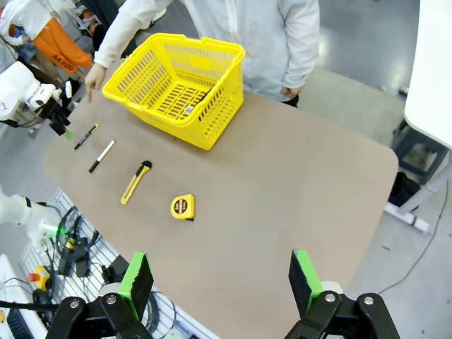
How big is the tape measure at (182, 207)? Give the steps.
Real size ≈ 5.8 cm
Edges: (182, 195), (182, 219)
Size in pixels = 219 − 195 = 24 px
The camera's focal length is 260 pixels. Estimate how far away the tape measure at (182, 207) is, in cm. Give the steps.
Depth = focal length × real size ÷ size in pixels = 260 × 5.8 ÷ 24 = 62.8 cm
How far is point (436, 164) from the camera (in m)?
1.115
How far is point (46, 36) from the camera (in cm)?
170.0
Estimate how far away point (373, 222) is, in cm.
50.8
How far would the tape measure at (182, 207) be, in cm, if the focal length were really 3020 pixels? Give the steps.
Depth = focal length × real size ÷ size in pixels = 3020 × 5.8 ÷ 24 = 729.8 cm
